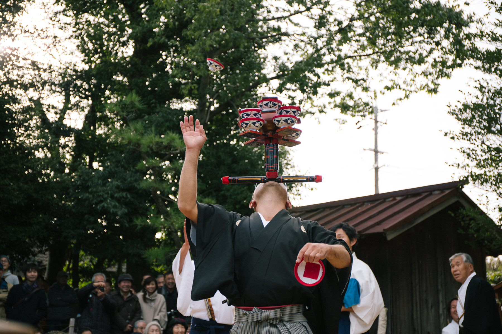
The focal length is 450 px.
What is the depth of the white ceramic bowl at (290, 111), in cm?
319.1
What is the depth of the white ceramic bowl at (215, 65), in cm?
675.6
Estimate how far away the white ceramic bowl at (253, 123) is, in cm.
318.2
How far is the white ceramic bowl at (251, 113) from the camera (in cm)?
326.2
